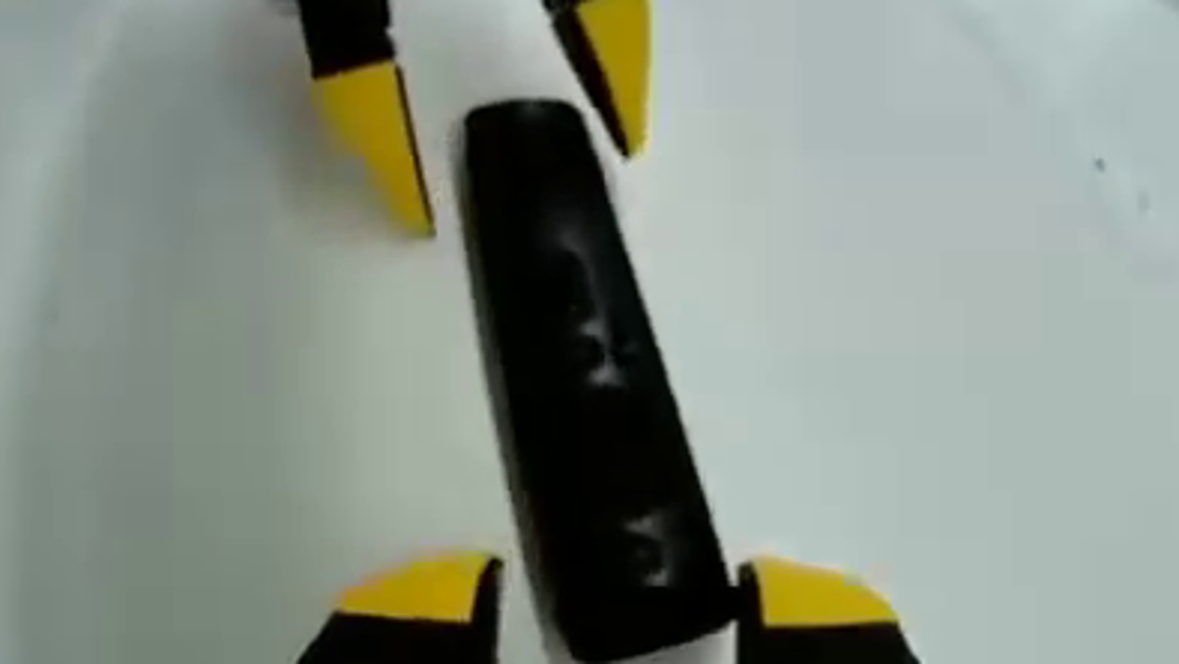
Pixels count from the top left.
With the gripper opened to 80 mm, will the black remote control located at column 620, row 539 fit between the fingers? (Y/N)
Y
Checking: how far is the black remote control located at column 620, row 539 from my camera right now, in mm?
121
